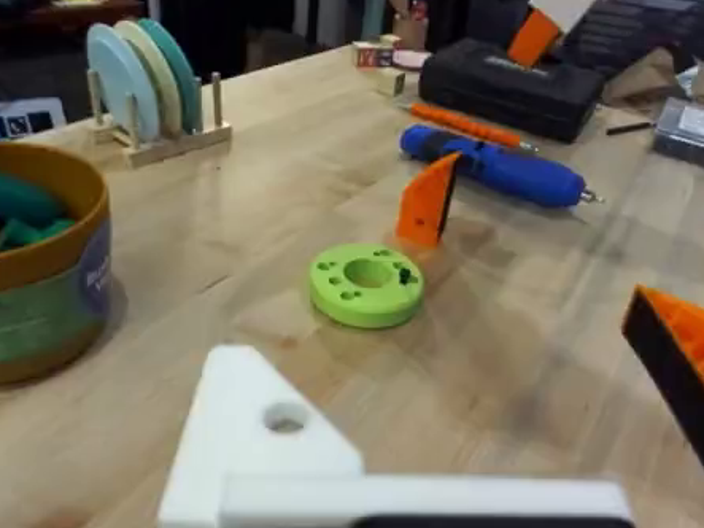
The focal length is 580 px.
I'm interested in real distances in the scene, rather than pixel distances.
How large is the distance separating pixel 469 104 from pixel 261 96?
0.28 m

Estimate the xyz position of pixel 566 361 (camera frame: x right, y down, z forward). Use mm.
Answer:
(157, 71, 418)

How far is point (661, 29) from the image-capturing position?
1.56 m

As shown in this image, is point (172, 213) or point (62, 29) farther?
point (62, 29)

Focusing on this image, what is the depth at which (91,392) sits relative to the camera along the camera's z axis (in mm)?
350

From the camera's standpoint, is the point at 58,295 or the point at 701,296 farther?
the point at 701,296

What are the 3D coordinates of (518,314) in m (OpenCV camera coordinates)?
(0.133, 0.040, 0.458)

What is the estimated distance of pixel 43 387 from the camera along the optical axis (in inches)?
13.74

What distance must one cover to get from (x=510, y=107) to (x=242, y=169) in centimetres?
38.4

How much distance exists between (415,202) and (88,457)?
31.9 cm

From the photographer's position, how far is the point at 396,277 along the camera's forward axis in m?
0.45

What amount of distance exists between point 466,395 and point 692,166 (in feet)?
1.87

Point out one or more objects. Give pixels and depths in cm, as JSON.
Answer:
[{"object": "black case", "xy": [510, 86], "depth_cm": 76.0}, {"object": "bare holder", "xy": [364, 298], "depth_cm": 42.2}]

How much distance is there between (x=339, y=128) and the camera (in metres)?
0.72

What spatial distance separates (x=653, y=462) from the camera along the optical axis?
0.35 meters

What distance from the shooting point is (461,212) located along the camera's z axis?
584 mm

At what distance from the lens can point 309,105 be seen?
77.2cm

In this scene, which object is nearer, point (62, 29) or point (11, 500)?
point (11, 500)
